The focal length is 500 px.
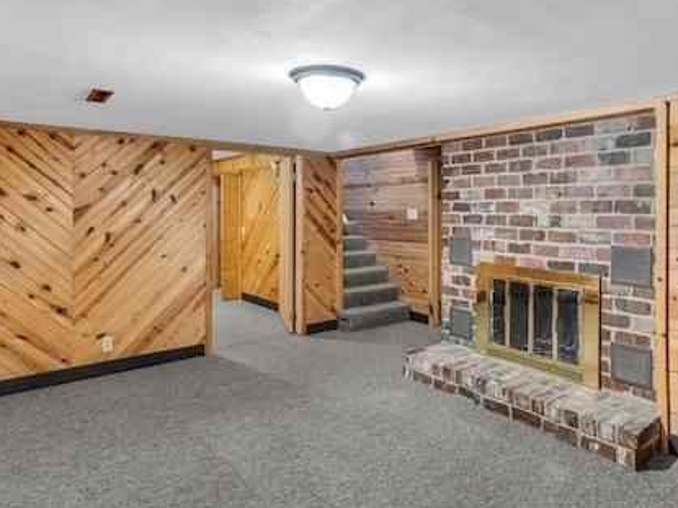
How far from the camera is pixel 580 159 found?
3.10 m

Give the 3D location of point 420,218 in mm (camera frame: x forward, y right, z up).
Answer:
(5974, 1013, 444)

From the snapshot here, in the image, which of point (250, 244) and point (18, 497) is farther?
point (250, 244)

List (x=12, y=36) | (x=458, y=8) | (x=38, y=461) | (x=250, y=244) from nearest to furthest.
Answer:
(x=458, y=8), (x=12, y=36), (x=38, y=461), (x=250, y=244)

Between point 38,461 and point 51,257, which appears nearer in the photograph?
point 38,461

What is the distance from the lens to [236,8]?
1548mm

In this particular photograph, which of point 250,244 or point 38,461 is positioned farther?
point 250,244

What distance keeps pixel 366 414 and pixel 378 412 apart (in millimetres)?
80

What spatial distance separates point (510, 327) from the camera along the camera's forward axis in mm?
3690

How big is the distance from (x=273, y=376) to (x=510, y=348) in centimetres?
190

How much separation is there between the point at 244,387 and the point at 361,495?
172cm

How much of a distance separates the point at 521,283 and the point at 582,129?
1172 mm

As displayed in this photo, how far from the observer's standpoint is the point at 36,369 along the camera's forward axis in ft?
13.5

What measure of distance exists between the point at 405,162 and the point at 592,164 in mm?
3216

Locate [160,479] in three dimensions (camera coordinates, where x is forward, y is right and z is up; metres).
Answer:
(2.69, -0.88, -1.12)

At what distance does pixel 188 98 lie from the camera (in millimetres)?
2871

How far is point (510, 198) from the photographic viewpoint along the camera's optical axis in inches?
142

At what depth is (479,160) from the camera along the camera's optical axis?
3830mm

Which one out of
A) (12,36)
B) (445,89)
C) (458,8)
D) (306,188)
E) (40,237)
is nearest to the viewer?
(458,8)

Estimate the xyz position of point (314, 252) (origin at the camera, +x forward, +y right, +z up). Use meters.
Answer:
(5.59, -0.25, 0.03)

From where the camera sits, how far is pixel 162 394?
3888 millimetres

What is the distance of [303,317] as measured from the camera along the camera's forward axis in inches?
217

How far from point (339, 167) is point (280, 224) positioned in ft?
3.32
